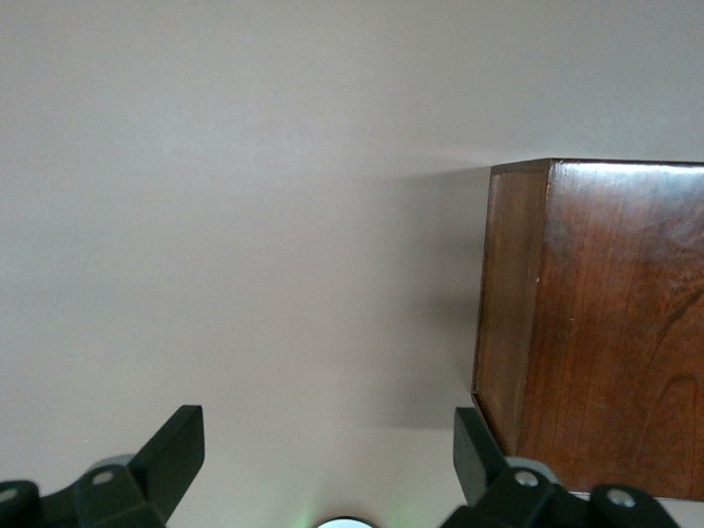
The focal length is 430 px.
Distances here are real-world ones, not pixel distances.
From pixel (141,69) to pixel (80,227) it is 24.9 cm.
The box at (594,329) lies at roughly 41.1 cm from the camera.
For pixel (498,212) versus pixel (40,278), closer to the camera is pixel (498,212).
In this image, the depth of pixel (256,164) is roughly 60.7 cm.
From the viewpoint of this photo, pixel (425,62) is 56.9 cm away.
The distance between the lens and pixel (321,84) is 58.1 cm.
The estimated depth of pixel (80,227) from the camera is 63.8 cm.
